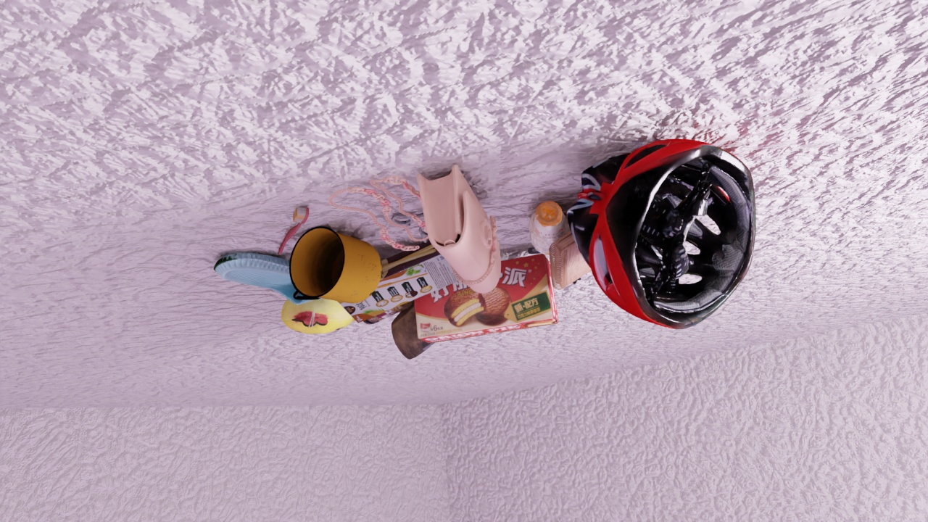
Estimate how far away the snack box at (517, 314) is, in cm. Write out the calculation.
Opposite edges: (414, 311), (552, 287)
Actual size: about 23.8 cm
Size in pixels = sqrt((552 - 414)^2 + (311 - 287)^2) = 140 px
Focal length: about 670 px
Distance = focal length * actual size / size in pixels = 670 * 23.8 / 140 = 113.9 cm
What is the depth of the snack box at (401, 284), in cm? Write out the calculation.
Opposite edges: (343, 307), (446, 262)
Actual size: about 17.9 cm
Size in pixels = sqrt((446 - 343)^2 + (307 - 262)^2) = 112 px
Distance = focal length * actual size / size in pixels = 670 * 17.9 / 112 = 107.1 cm
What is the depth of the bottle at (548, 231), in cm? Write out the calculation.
Opposite edges: (561, 207), (531, 244)
Actual size: about 6.6 cm
Size in pixels = sqrt((561 - 531)^2 + (244 - 207)^2) = 48 px
Distance = focal length * actual size / size in pixels = 670 * 6.6 / 48 = 92.1 cm
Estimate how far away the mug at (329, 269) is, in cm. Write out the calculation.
Opposite edges: (288, 265), (381, 265)
Actual size: about 13.5 cm
Size in pixels = 381 - 288 = 93 px
Distance = focal length * actual size / size in pixels = 670 * 13.5 / 93 = 97.3 cm
